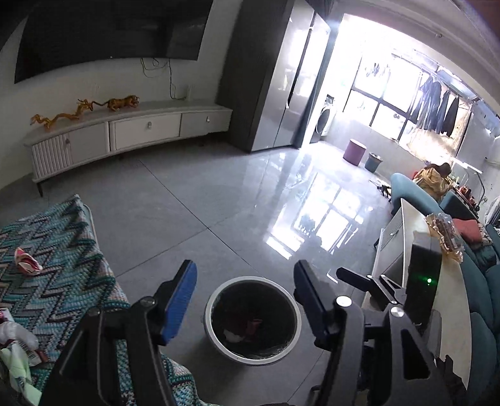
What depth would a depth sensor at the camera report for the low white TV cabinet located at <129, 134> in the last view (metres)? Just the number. 1.15
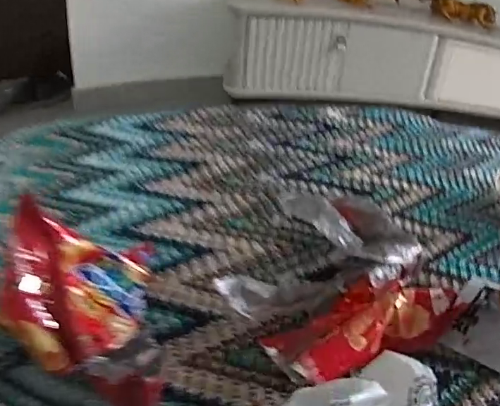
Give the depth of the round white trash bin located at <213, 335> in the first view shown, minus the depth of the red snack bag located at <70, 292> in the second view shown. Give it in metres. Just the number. 0.22
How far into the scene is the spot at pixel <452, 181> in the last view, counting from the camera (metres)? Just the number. 0.27
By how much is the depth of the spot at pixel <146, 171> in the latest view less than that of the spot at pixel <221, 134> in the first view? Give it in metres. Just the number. 1.76
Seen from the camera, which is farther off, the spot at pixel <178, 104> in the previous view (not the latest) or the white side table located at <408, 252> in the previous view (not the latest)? spot at pixel <178, 104> in the previous view (not the latest)
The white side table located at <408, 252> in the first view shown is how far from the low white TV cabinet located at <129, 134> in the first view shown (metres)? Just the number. 1.74
